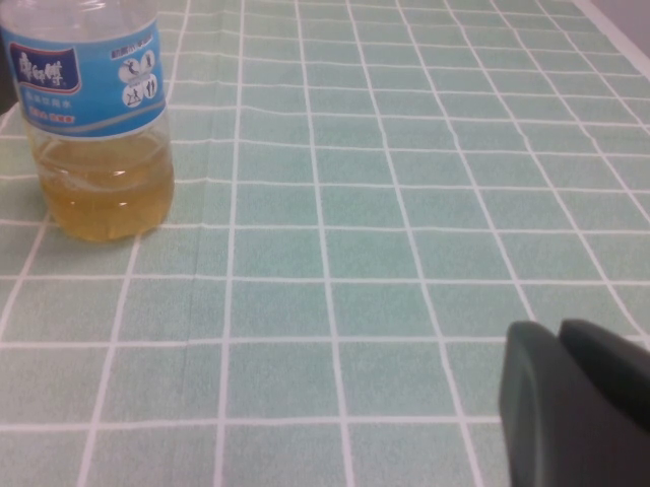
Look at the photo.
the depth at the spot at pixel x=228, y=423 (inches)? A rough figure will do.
about 8in
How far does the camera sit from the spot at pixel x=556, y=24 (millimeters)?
about 491mm
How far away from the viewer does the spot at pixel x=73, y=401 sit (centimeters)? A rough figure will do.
about 20cm
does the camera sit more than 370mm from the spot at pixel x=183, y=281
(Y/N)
N
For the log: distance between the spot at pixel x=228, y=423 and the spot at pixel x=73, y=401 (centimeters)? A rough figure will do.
about 5cm
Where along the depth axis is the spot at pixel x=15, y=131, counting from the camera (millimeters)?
about 321mm
